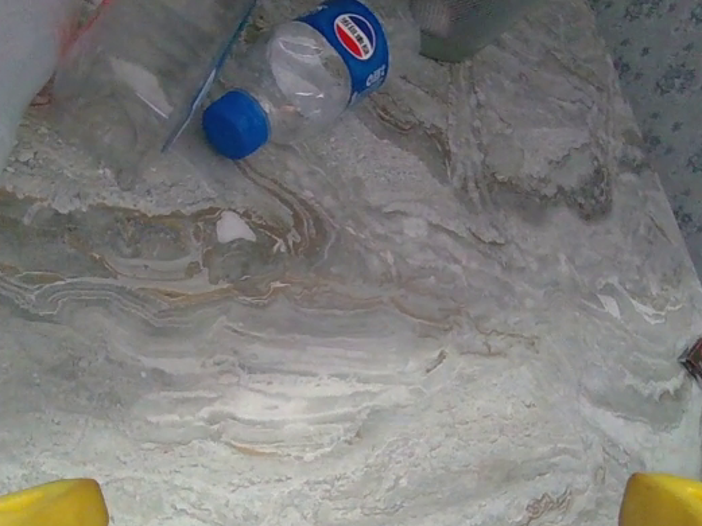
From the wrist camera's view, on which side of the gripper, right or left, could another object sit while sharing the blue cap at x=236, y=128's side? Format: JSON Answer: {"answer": "left"}
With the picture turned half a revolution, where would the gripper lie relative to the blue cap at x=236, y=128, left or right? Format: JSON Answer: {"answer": "left"}
